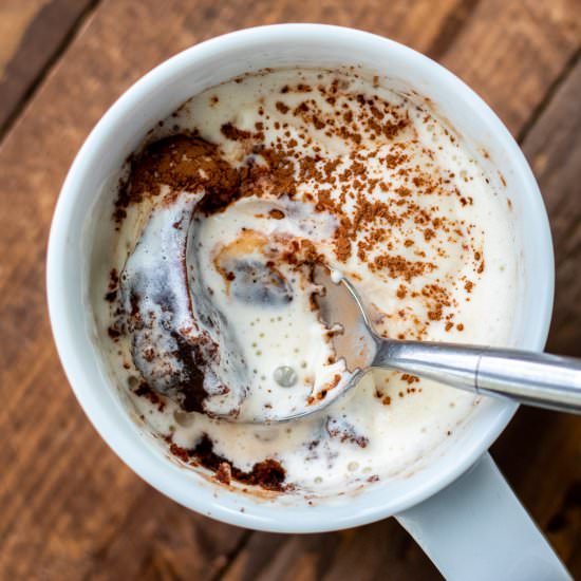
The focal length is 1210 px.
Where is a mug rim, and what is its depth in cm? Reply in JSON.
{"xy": [68, 324], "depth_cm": 19.7}
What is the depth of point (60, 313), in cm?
19.7
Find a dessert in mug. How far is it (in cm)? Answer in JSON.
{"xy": [260, 287], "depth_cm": 21.8}
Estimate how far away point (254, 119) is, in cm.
21.5
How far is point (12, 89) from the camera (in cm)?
24.2
